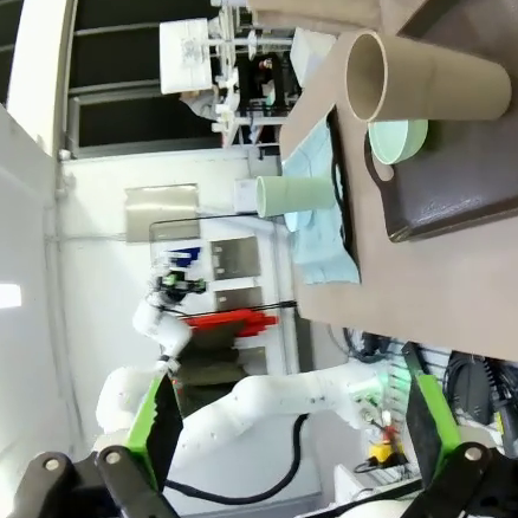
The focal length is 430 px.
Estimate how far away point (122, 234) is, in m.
4.207
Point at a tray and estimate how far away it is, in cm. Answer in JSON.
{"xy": [477, 172], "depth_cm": 46.0}
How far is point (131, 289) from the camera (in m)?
4.208
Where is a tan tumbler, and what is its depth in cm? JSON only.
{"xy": [397, 79], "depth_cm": 33.0}
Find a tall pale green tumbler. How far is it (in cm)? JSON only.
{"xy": [279, 195], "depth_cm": 85.6}
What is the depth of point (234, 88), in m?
3.048
